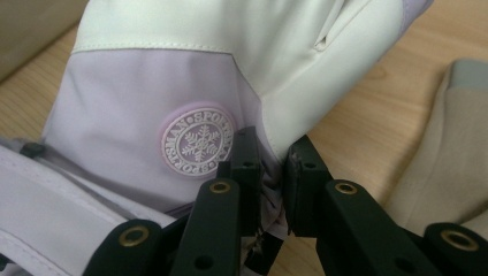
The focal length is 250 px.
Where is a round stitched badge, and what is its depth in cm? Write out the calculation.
Location: (198, 133)
Endpoints: (161, 142), (231, 142)
Apparent size = 231 - 161 = 70 px
True size ~ 2.4 cm
Distance from the camera = focal length * true size / apparent size = 250 * 2.4 / 70 = 8.6 cm
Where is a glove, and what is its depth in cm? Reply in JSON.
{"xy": [190, 70], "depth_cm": 7.9}
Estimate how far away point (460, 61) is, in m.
0.144
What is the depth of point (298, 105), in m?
0.087
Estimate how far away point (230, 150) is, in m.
0.091
